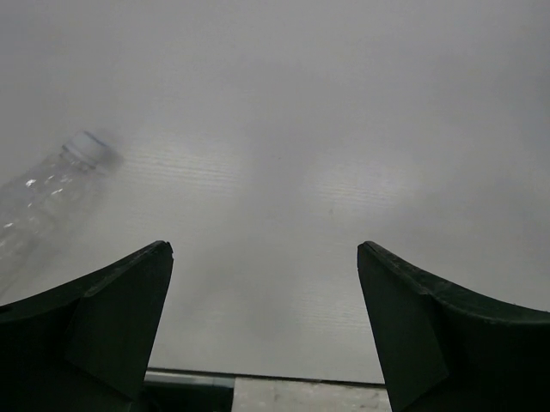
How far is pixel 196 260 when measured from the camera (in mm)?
356

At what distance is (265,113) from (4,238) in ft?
0.952

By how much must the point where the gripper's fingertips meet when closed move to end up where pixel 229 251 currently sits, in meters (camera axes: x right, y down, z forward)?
(-0.046, 0.027, 0.213)

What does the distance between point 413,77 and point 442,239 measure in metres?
0.198

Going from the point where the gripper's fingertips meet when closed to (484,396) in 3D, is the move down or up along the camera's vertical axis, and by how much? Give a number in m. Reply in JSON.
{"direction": "down", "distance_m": 0.020}

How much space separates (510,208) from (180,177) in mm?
405

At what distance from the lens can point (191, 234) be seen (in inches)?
13.99

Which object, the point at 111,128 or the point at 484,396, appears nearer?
the point at 484,396

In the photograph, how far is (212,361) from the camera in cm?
35.9

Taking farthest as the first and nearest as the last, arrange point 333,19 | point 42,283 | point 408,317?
point 333,19 → point 42,283 → point 408,317

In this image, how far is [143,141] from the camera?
13.67 inches

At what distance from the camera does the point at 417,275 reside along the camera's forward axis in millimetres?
102

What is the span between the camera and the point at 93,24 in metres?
0.338

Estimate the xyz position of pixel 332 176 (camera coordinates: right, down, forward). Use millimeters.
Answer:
(62, -39, 382)

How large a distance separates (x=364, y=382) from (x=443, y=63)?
39.3 centimetres

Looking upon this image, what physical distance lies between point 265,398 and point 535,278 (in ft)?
1.212

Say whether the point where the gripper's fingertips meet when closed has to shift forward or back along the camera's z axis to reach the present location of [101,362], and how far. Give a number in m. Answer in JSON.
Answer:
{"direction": "back", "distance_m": 0.057}

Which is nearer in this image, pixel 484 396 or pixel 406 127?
pixel 484 396

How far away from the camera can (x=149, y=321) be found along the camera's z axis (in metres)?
0.126

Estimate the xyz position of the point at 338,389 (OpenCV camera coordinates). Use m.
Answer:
(0.070, 0.204, 0.382)

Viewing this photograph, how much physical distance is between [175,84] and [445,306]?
1.143 ft

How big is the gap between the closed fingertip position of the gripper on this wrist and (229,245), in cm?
21.9

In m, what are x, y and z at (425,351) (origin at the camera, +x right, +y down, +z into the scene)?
(0.038, 0.036, 0.084)

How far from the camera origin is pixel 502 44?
0.422 meters

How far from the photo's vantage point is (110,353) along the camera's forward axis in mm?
97

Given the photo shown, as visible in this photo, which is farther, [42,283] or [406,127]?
[406,127]

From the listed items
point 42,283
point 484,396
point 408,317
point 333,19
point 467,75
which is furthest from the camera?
point 467,75
